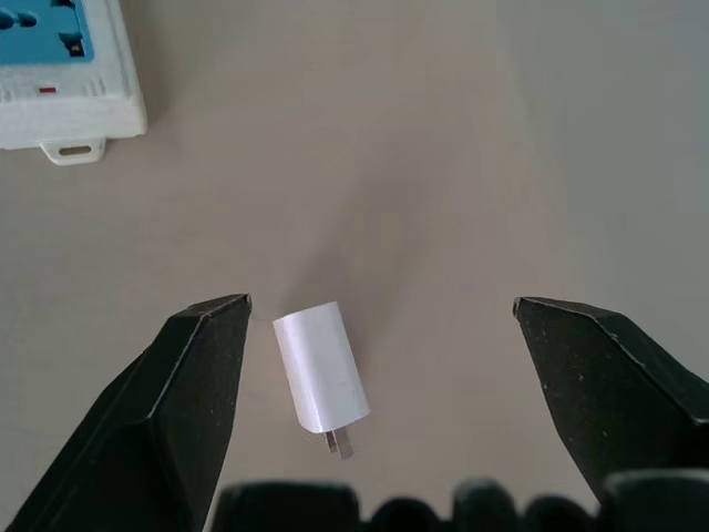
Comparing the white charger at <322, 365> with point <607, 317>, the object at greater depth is the white charger at <322, 365>.
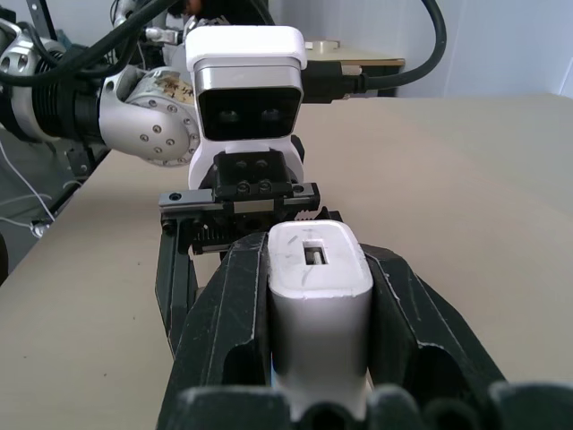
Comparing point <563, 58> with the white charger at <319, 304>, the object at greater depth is point <563, 58>.
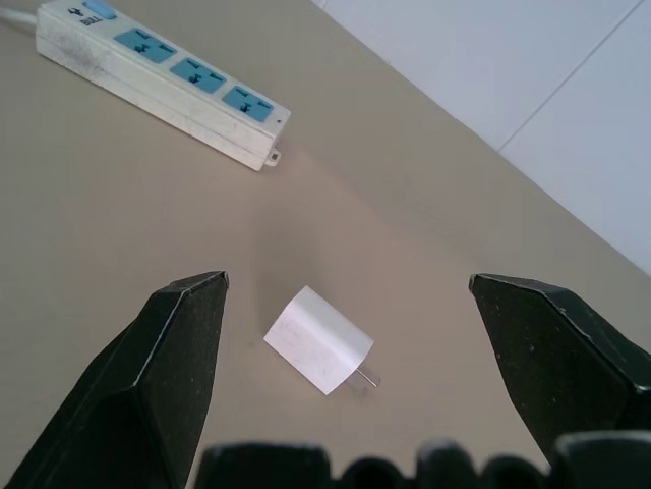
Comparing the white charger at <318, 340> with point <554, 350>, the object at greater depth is the white charger at <318, 340>.
